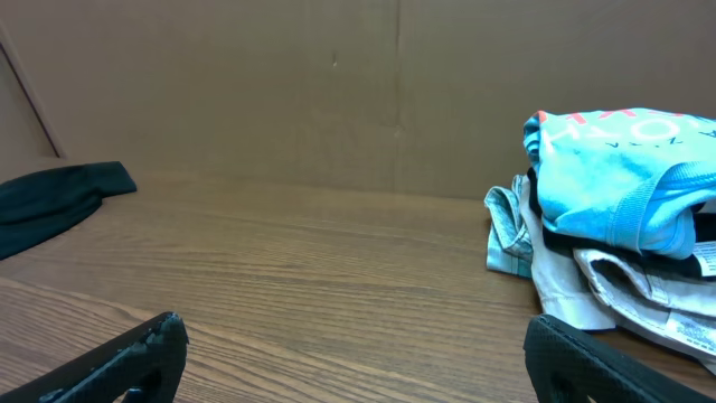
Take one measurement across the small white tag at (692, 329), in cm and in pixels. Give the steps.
Physical span ≈ 2.4 cm
Opposite edges: (689, 345), (696, 316)
Apparent span = √((696 − 689)² + (345 − 316)²) = 30 px
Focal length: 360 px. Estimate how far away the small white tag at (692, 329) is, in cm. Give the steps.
Depth = focal length × physical span ÷ apparent span = 360 × 2.4 ÷ 30 = 28.8 cm
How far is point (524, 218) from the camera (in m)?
0.400
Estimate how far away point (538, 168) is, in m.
0.357
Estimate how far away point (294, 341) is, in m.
0.339
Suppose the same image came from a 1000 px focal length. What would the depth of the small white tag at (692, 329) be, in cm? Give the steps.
Depth = focal length × physical span ÷ apparent span = 1000 × 2.4 ÷ 30 = 80.0 cm
